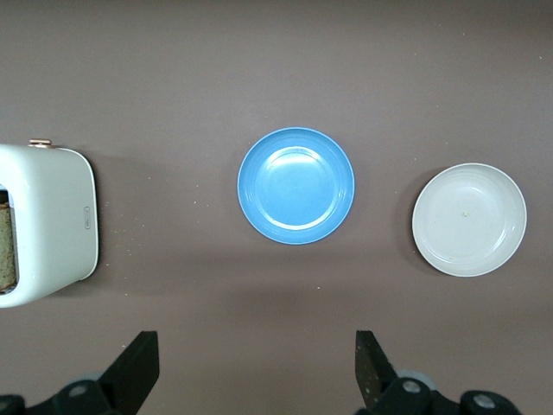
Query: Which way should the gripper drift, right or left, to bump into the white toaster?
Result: Left.
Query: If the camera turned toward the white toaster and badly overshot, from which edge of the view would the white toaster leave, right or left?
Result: Right.
